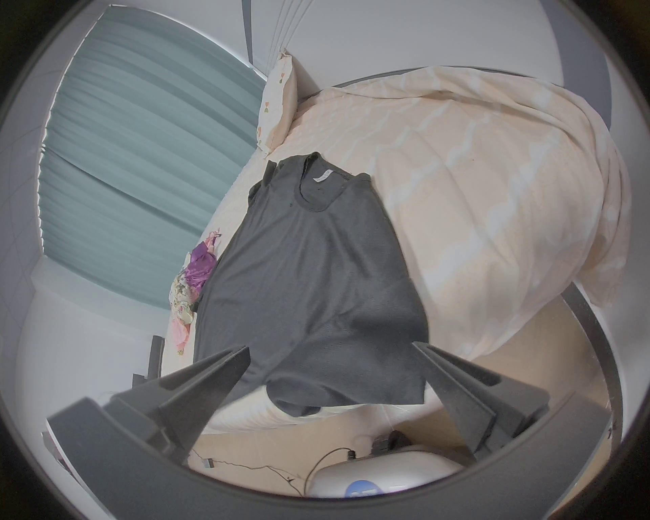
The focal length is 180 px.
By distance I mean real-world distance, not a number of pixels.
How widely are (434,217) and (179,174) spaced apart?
192.3cm

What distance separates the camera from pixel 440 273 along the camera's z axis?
0.111m

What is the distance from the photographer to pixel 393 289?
4.89 inches

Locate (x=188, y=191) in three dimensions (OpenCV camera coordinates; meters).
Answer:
(-1.288, -0.647, 1.342)

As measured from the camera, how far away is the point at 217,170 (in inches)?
53.01

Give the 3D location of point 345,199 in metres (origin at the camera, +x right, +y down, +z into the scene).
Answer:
(0.025, -0.070, 0.197)

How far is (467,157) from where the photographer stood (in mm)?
122

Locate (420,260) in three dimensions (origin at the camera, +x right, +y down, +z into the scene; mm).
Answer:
(74, 0, 124)

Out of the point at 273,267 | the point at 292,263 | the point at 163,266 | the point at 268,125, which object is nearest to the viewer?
the point at 292,263

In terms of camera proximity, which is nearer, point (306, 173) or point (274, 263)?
point (274, 263)

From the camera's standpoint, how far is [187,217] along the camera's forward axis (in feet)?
4.839

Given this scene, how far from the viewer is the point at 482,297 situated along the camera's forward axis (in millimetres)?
89

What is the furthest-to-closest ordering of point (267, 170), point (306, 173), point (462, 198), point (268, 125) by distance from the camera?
point (268, 125) > point (267, 170) > point (306, 173) > point (462, 198)

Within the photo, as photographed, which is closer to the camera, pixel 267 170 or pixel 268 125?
pixel 267 170

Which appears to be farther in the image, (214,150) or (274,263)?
(214,150)

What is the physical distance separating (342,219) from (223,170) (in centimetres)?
169.8

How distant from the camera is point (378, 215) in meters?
0.159

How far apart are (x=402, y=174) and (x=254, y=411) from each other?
0.344 metres

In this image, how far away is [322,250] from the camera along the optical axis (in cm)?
19.5

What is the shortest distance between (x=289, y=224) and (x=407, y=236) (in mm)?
187

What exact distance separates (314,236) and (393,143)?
15.5 cm

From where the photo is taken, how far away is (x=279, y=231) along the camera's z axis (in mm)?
290

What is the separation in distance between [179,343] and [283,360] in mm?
657
